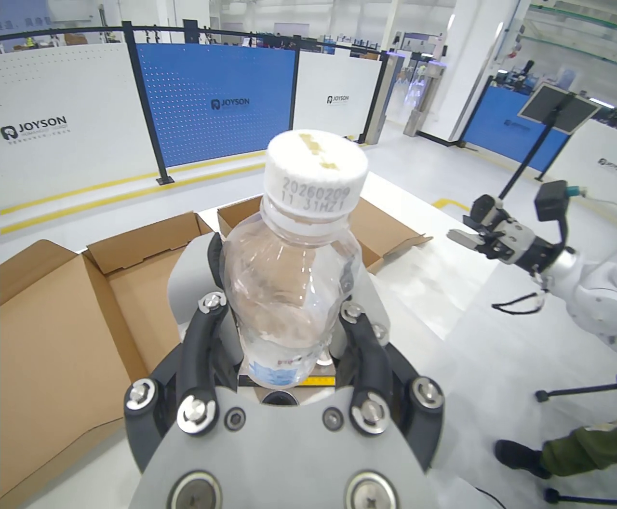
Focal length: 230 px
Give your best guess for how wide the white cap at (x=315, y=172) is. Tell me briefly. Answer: A gripper closing on the white cap at (x=315, y=172) needs an opening of about 3.2 cm.
